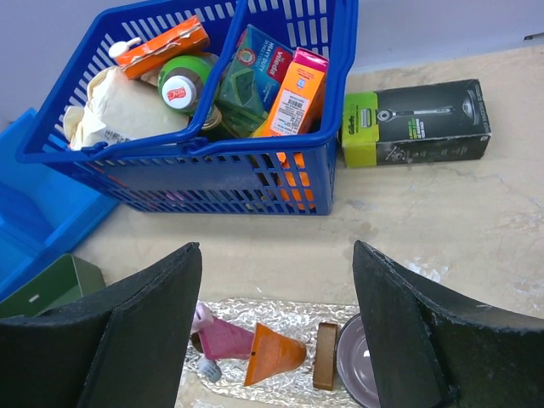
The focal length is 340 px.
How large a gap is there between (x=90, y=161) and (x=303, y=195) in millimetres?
240

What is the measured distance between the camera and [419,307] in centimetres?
7.8

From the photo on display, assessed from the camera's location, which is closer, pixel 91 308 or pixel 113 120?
pixel 91 308

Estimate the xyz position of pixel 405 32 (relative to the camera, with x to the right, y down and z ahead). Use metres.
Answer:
(0.209, -0.292, 0.548)

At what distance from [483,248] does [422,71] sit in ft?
1.020

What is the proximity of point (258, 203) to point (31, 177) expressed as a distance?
20.02 inches

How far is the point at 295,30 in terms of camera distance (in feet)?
1.574

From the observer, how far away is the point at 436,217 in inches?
16.91

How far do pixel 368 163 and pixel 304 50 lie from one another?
182 mm

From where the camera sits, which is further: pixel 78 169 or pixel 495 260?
pixel 78 169

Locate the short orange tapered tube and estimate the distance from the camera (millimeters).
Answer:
[274,362], 282 millimeters

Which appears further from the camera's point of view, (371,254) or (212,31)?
(212,31)

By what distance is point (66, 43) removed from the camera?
23.88 inches

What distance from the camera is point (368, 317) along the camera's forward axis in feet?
0.395

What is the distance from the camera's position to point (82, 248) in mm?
567

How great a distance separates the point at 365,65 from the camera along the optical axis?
23.20 inches

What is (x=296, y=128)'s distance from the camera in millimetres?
408

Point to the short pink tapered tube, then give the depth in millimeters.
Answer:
(226, 339), 298 millimeters

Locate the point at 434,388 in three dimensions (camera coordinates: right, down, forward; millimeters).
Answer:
(33, 38, 71)
